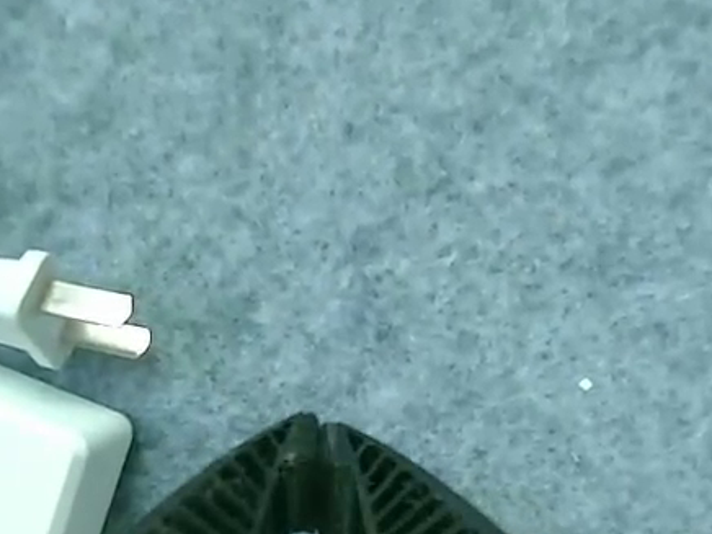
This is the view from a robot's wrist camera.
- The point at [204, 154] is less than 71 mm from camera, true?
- No.
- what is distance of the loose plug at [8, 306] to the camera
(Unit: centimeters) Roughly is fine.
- 13 cm or so.
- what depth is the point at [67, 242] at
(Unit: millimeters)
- About 152 mm.
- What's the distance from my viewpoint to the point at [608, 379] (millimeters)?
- I'd say 134 mm.
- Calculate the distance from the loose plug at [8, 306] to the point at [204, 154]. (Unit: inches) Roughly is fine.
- Roughly 2 in.
